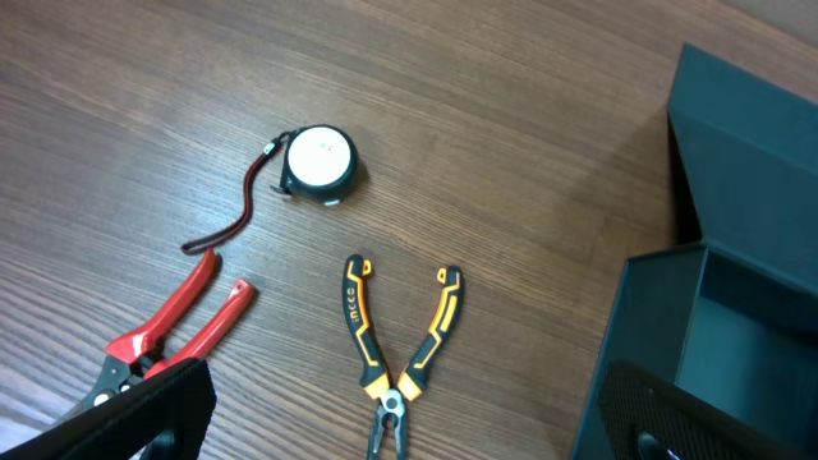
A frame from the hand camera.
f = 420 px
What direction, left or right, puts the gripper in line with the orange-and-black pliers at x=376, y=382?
Left.
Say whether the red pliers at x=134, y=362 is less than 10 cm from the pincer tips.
No.
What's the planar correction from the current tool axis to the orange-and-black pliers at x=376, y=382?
2.3 cm left; 15.1 cm down.
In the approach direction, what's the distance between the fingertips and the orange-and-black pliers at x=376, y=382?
14.3 cm.
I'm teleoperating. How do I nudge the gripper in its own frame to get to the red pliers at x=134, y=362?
18.4 cm left; 12.8 cm down; 13.8 cm forward.
